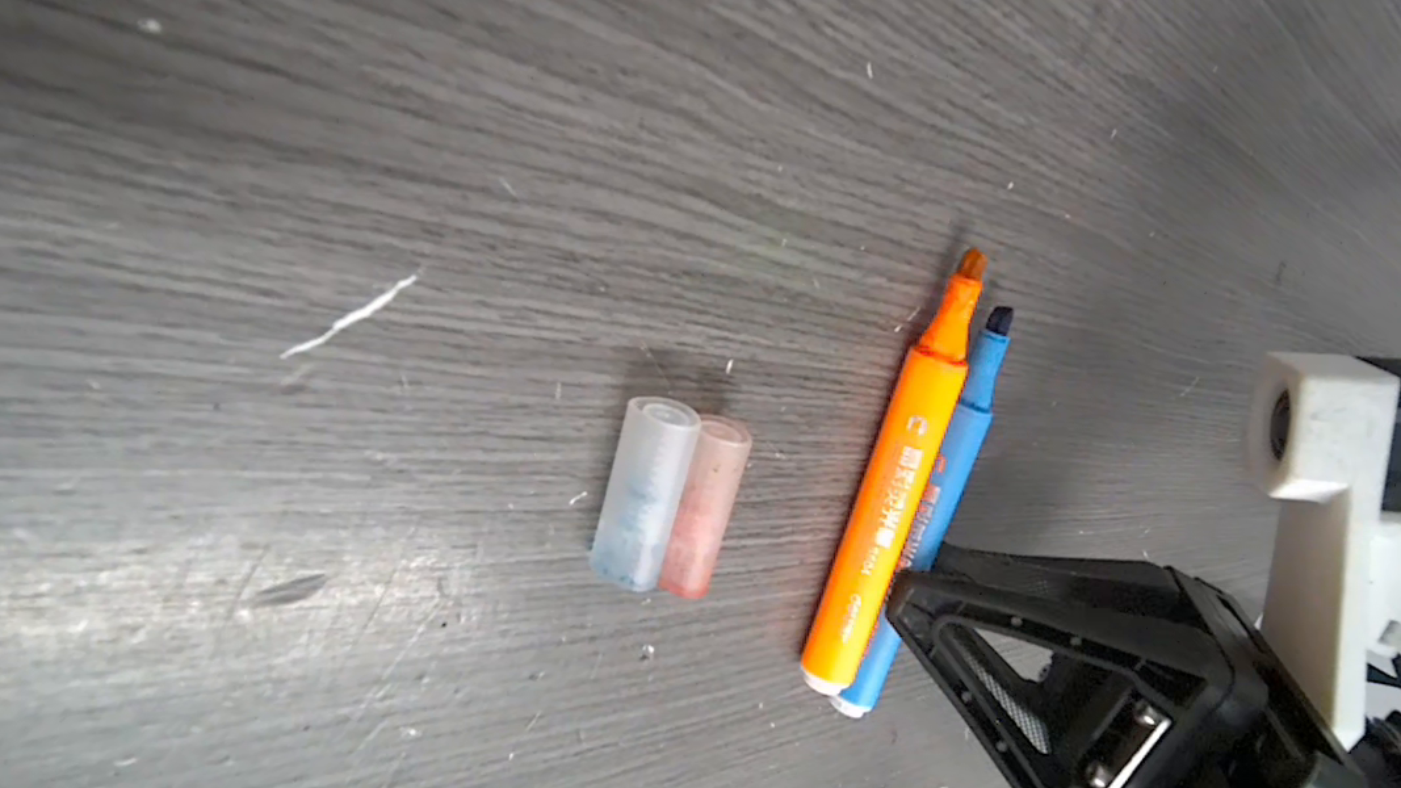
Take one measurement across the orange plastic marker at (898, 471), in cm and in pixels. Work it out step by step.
True size: about 12.0 cm
Edges: (820, 691), (977, 251)
Apparent size = sqrt((977 - 820)^2 + (691 - 251)^2) = 467 px
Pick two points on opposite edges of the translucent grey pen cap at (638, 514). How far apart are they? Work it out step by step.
True size: about 3.7 cm
Edges: (621, 584), (668, 400)
Apparent size = sqrt((668 - 621)^2 + (584 - 400)^2) = 190 px
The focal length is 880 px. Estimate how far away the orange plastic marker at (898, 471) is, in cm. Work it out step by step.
Depth = focal length * true size / apparent size = 880 * 12.0 / 467 = 22.6 cm
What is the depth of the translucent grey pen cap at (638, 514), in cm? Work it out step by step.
Depth = focal length * true size / apparent size = 880 * 3.7 / 190 = 17.1 cm
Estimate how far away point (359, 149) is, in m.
0.128
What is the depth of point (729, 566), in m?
0.224
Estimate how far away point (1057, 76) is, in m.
0.219
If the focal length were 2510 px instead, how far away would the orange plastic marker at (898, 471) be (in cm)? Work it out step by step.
Depth = focal length * true size / apparent size = 2510 * 12.0 / 467 = 64.5 cm
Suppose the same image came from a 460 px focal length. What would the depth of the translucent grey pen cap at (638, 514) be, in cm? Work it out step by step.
Depth = focal length * true size / apparent size = 460 * 3.7 / 190 = 9.0 cm
